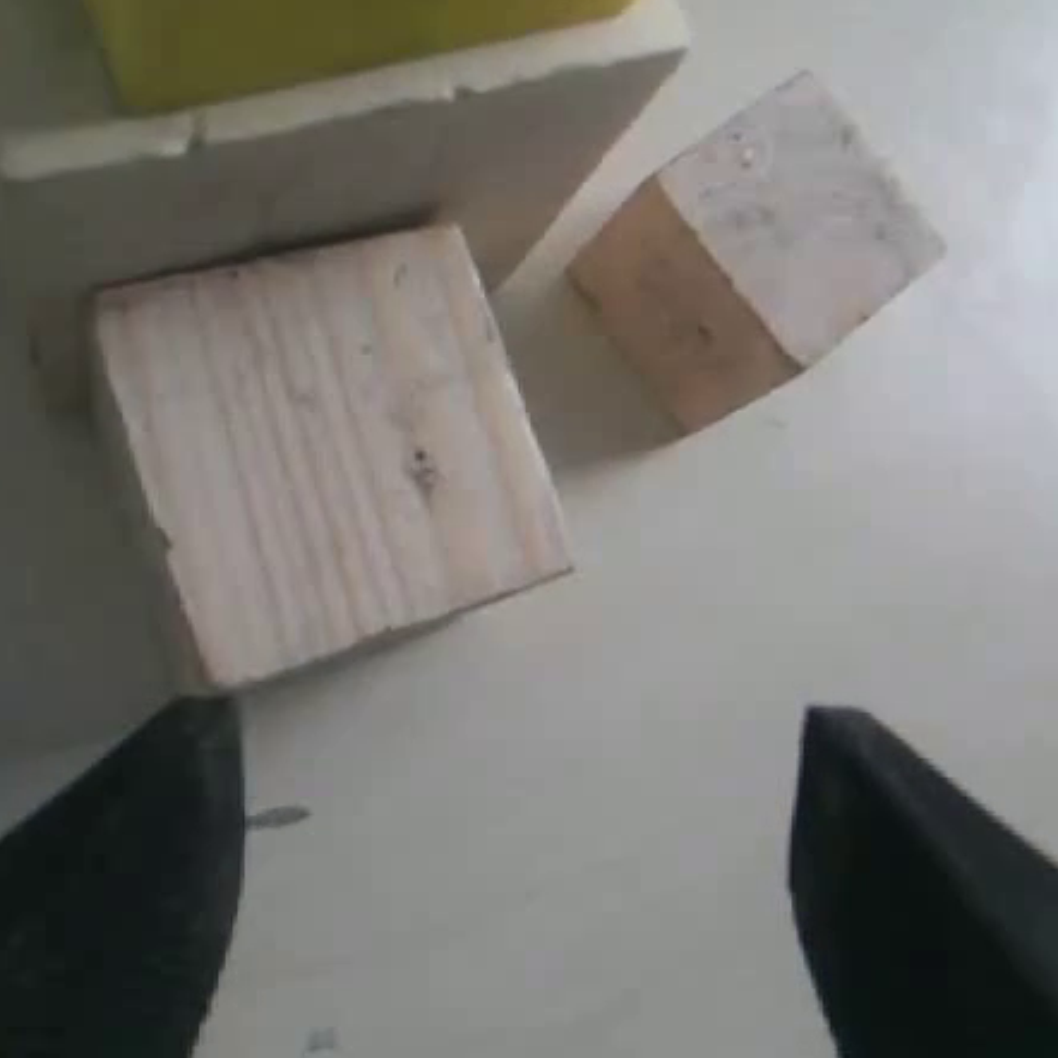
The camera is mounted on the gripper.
Q1. Reading the image from its right edge, does the small cube at (747, 257) come later than the yellow cube at (197, 25)?
A1. no

Q2. Seen through the back of a slide of this image, which side holds the small cube at (747, 257), right or left?
A2. left

